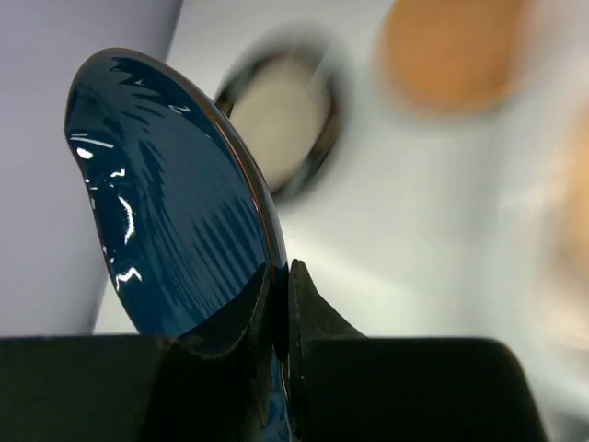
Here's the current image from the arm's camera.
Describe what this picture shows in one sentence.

A black gripper holds a glossy dark blue dish with a brown rim on its edge, above a blurry white surface with a dark-rimmed pale round object and some orange-tan items.

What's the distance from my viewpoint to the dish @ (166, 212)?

18.8 centimeters.

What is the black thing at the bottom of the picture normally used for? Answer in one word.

Gripping

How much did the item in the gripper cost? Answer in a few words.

Can't tell from the photo.

